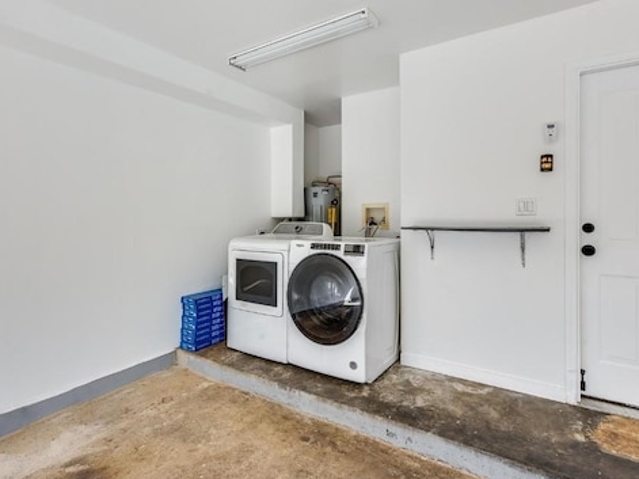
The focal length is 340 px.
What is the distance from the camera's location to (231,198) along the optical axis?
142 inches

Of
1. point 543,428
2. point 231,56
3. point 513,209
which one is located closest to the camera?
point 543,428

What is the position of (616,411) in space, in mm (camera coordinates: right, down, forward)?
(1794, 1032, 1989)

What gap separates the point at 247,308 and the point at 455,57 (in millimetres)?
2564

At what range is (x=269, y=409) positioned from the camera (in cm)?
241

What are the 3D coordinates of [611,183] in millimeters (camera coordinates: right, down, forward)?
(1824, -350, 1991)

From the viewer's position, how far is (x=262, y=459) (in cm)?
192

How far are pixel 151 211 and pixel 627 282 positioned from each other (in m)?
3.45

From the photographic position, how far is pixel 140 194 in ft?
9.30

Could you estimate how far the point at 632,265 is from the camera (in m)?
1.97

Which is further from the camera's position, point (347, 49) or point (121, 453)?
point (347, 49)

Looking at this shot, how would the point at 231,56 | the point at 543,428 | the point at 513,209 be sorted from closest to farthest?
the point at 543,428 < the point at 513,209 < the point at 231,56

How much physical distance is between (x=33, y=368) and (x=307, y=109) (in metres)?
3.36

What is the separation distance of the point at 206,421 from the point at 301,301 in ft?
3.16

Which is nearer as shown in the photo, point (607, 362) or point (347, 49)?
point (607, 362)

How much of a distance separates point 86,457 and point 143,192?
1807 mm

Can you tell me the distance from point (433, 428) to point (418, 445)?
0.13m

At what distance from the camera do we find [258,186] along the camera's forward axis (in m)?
3.92

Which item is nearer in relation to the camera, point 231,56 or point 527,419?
point 527,419

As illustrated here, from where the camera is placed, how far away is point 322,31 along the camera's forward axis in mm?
2231

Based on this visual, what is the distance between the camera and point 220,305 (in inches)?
129

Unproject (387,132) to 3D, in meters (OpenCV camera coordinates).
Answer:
(0.71, -1.11, 3.39)

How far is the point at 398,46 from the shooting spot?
2.48m
